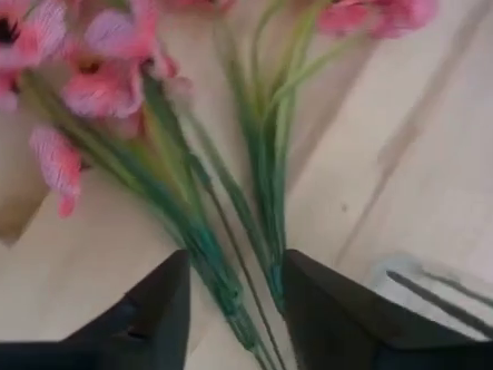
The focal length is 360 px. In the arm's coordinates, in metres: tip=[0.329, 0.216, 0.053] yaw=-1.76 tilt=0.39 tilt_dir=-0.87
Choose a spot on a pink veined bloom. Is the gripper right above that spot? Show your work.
Pink veined bloom: at (57, 154)
Where the gripper would land: (198, 240)
Error right in the picture ≈ -0.053 m
Error up in the picture ≈ 0.034 m
Picture right, in the arm's axes = (cos(yaw), sin(yaw)) = (cos(-1.76), sin(-1.76)) = (-0.188, -0.982)
Picture up, in the arm's axes = (-sin(yaw), cos(yaw)) = (0.982, -0.188)
Move = error right × picture right + error up × picture up = -0.053 × (-0.188, -0.982) + 0.034 × (0.982, -0.188) = (0.043, 0.046) m
Goal = tip + move = (0.329, 0.216) + (0.043, 0.046) = (0.372, 0.262) m
Length of the move = √(0.043² + 0.046²) = 0.063 m
Lined up (within 0.02 m)? 0.063 ≥ 0.02, so no
